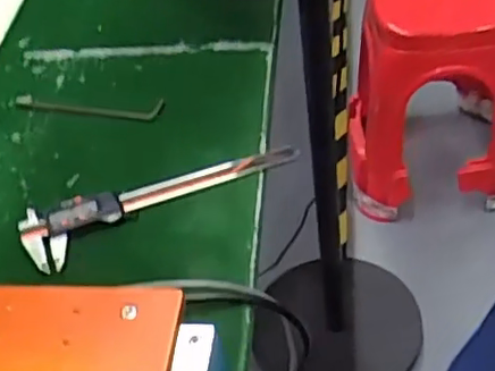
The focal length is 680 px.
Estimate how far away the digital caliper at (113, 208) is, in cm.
57.5
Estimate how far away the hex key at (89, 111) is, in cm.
66.1
